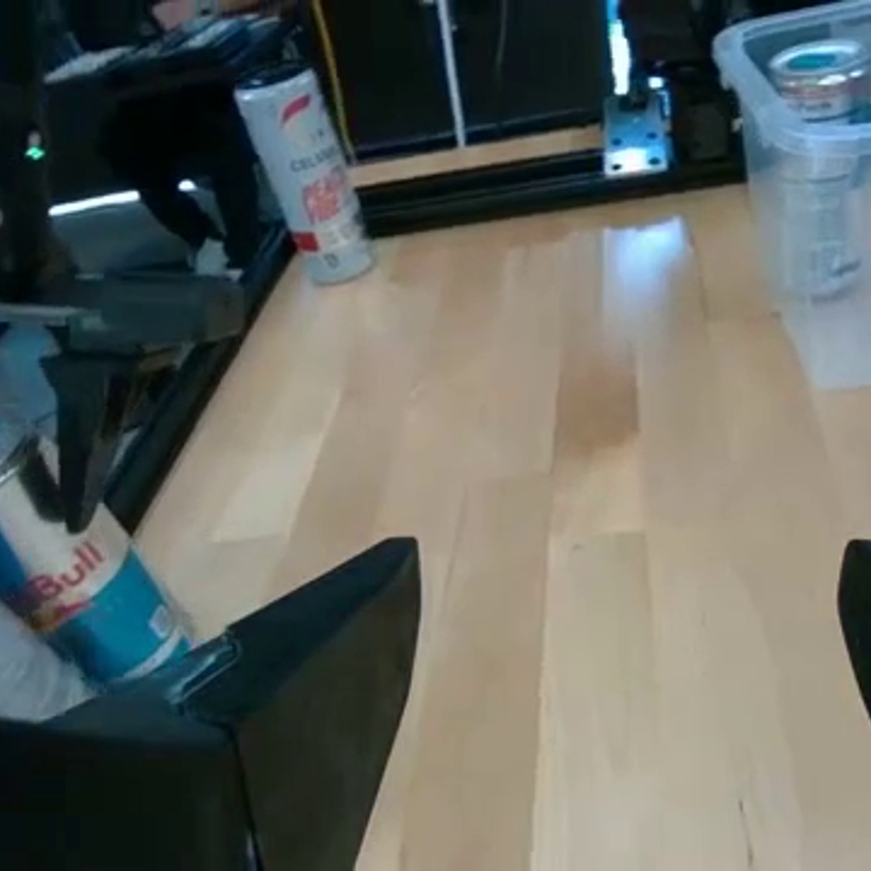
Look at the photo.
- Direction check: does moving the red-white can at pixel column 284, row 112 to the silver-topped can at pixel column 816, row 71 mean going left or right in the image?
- right
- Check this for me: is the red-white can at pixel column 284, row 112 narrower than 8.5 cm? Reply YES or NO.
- YES
